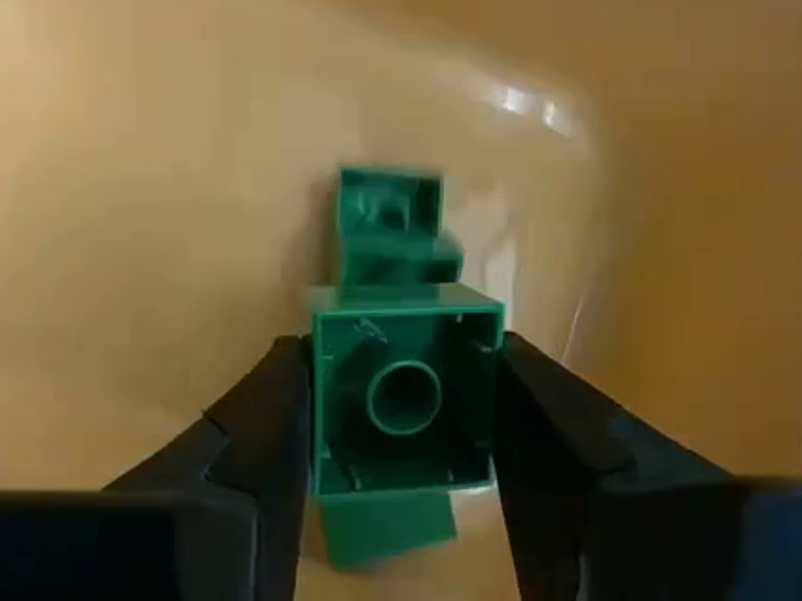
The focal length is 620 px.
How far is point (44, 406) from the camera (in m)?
0.18
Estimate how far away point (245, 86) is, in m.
0.21
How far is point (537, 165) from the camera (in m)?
0.21
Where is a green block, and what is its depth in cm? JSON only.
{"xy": [376, 526], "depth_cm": 15.4}
